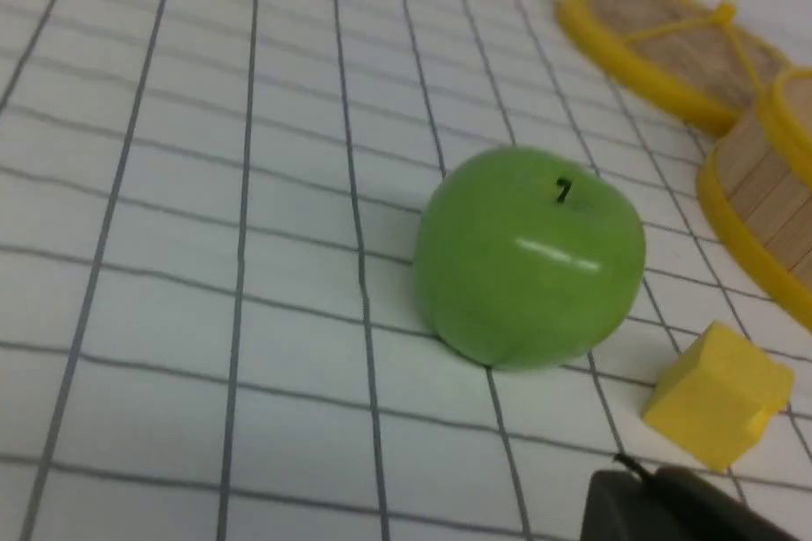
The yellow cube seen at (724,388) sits 28.2 centimetres from the camera.
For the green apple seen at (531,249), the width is 7.5 centimetres.
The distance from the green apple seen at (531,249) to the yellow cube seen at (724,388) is 9.3 centimetres.
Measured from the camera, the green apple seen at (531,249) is 25.3 centimetres away.
